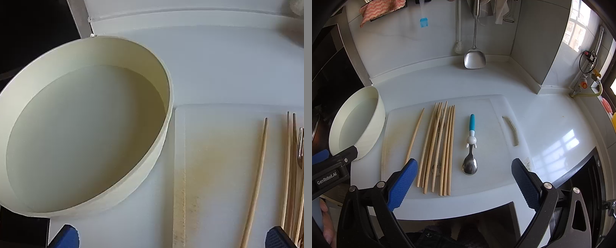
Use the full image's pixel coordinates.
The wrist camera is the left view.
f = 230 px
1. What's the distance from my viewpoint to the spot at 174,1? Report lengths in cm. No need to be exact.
The spot at 174,1 has a depth from the camera of 46 cm.
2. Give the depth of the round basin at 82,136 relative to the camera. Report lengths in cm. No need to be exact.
The camera sees the round basin at 82,136 at a depth of 32 cm.
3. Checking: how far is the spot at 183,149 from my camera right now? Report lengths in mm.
From where the picture was taken, the spot at 183,149 is about 303 mm away.
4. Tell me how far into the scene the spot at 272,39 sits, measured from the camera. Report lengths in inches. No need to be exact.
Measured from the camera, the spot at 272,39 is 18 in away.
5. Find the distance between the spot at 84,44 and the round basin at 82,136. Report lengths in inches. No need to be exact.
Taking depth into account, the spot at 84,44 and the round basin at 82,136 are 6 in apart.
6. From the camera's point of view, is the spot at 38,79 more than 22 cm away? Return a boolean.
true
